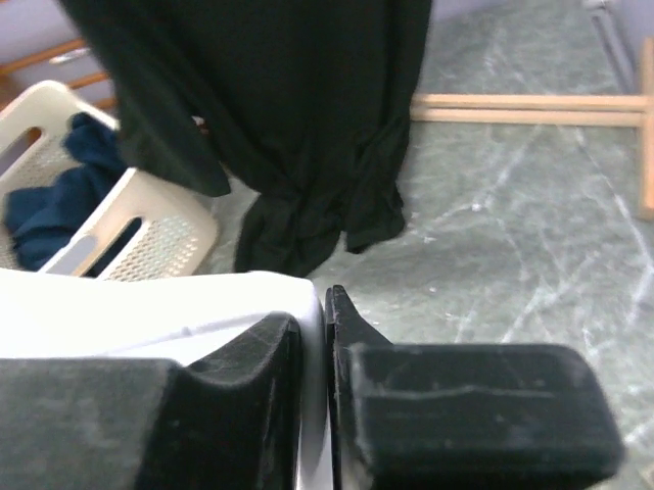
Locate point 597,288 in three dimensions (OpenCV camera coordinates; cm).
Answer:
(28.1, 4.9, 42.5)

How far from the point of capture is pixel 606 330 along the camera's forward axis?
40.5 centimetres

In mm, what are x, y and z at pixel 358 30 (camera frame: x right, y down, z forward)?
(27, -248, 466)

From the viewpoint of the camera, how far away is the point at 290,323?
0.102 meters

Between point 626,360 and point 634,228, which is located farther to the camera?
point 634,228

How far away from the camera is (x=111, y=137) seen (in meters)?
0.619

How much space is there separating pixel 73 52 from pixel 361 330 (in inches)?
35.13

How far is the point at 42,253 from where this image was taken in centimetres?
54.5

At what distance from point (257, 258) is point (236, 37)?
27.9cm

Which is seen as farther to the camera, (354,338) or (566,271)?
(566,271)

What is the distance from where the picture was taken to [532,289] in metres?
0.445

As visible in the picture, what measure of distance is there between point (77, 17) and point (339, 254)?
0.367 meters

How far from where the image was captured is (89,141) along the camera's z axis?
61.9cm

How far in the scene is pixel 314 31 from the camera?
1.485 ft

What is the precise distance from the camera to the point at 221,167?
0.449 metres

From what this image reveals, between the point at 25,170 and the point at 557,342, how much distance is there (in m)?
0.837

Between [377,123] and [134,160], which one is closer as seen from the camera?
[134,160]
